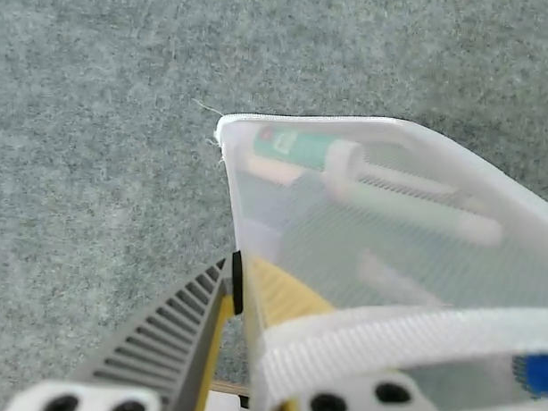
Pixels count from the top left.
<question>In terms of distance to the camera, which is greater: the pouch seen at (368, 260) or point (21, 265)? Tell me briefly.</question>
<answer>point (21, 265)</answer>
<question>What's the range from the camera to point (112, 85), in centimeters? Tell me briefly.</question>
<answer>That's 24.4 cm.</answer>
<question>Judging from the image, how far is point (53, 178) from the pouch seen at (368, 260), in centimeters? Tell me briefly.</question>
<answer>19.0 cm</answer>
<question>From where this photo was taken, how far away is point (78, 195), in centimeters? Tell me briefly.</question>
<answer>24.6 cm.</answer>
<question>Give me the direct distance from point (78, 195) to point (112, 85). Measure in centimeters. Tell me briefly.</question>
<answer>Roughly 7.0 cm in a straight line.</answer>
